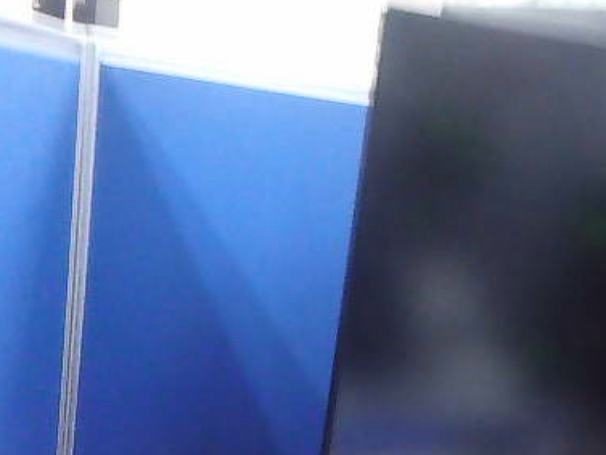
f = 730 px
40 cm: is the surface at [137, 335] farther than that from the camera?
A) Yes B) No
A) Yes
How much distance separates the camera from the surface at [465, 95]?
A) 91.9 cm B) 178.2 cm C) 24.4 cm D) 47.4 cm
D) 47.4 cm
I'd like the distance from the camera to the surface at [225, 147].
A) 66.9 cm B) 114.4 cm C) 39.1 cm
A) 66.9 cm
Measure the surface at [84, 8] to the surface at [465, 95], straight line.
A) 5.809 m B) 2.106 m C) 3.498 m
B) 2.106 m
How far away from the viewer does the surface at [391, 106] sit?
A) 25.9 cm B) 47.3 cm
B) 47.3 cm
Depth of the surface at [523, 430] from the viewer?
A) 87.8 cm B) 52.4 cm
B) 52.4 cm
